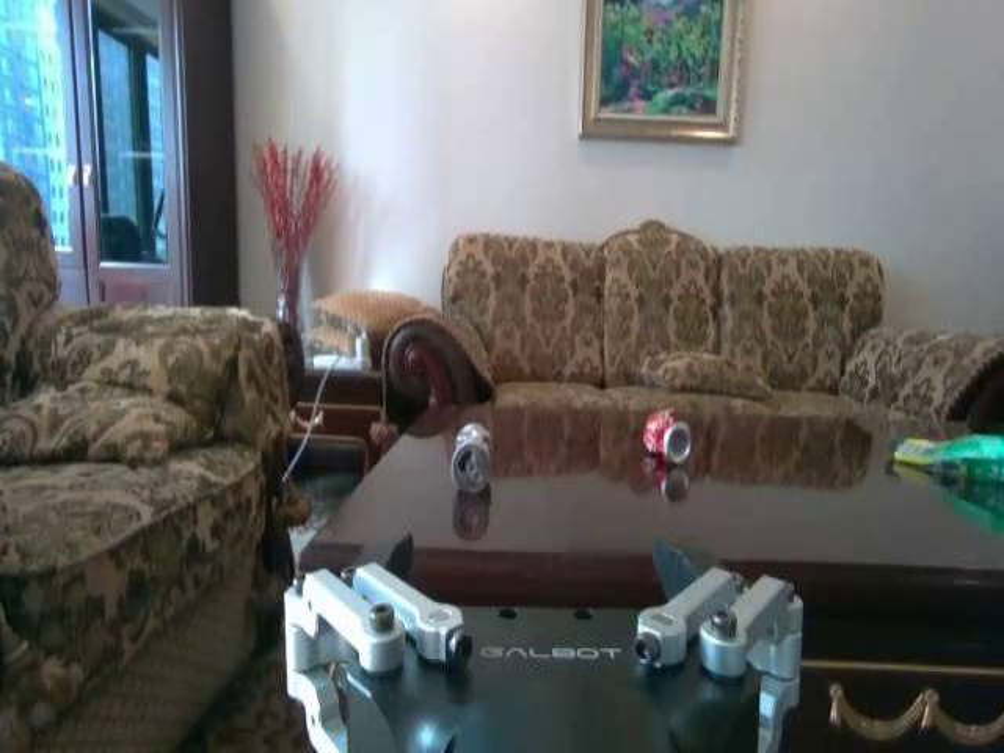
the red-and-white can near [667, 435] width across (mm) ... 86
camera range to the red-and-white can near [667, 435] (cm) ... 88.6
